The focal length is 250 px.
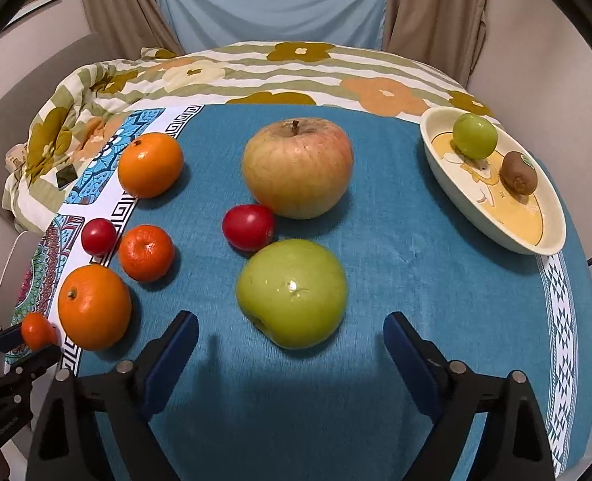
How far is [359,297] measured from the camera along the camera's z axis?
0.149 meters

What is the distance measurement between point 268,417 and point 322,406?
0.101 feet

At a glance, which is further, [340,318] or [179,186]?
[179,186]

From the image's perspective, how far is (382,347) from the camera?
0.132 metres

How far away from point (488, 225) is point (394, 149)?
0.121 meters

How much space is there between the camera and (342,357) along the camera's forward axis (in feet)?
0.425

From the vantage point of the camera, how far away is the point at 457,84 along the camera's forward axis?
800mm

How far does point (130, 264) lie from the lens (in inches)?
5.15

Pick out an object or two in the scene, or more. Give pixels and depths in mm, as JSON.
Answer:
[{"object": "green apple", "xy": [292, 293], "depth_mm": 102}]

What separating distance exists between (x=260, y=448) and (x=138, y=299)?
0.127m

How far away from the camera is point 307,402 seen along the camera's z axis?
0.381 feet

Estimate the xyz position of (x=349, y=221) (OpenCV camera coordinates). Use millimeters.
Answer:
(39, -14, 178)

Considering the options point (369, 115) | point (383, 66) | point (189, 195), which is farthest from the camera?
point (383, 66)

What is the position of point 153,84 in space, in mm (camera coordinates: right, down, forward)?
(-562, -629, 721)

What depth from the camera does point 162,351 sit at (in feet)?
0.241

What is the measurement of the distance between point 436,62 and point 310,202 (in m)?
1.525

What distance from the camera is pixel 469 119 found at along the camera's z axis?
7.38 inches

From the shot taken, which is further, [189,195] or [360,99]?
[360,99]
